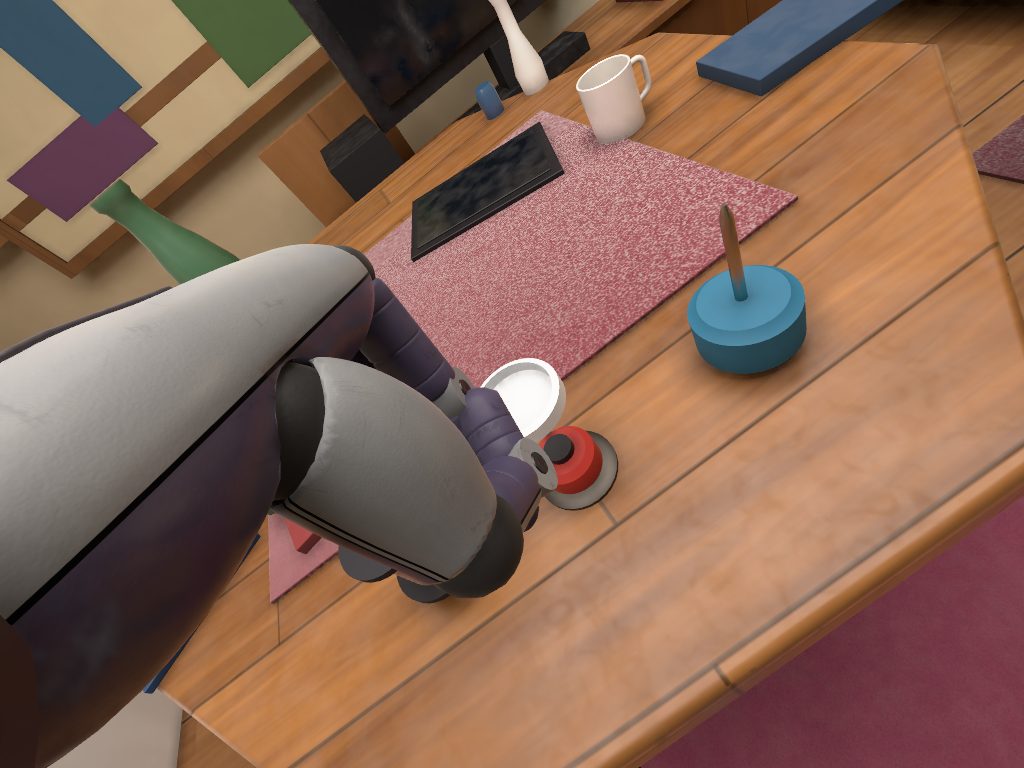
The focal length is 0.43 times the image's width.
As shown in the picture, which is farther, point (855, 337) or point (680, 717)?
point (855, 337)

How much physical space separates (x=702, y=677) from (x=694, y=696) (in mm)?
15

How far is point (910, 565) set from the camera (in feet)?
1.164

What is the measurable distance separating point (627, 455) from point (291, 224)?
7.787 ft

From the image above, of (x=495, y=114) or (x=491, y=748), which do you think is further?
(x=495, y=114)

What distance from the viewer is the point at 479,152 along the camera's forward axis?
1.173 meters

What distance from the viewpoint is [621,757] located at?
36.7 cm

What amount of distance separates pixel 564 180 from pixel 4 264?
2.527 metres

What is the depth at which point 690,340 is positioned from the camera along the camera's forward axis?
0.551 m

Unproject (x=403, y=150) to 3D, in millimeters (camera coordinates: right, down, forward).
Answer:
(-459, -988, 1958)

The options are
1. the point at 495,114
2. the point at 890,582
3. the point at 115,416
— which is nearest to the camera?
the point at 115,416

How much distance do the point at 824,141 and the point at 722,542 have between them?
566mm

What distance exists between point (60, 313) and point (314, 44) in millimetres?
1699

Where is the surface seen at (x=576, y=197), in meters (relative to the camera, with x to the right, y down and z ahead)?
(0.115, -0.333, 0.828)

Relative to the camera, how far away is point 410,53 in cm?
152.0

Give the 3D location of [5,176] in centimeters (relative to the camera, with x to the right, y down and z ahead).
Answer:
(-190.9, -78.2, 174.5)

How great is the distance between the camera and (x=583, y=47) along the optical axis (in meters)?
1.708

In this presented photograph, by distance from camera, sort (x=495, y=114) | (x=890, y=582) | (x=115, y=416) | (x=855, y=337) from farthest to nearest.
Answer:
(x=495, y=114) → (x=855, y=337) → (x=890, y=582) → (x=115, y=416)

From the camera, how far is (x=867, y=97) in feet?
2.076

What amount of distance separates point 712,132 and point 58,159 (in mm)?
2341

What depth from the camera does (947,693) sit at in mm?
818

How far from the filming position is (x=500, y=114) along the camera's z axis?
4.095 ft

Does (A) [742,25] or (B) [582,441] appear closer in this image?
(B) [582,441]
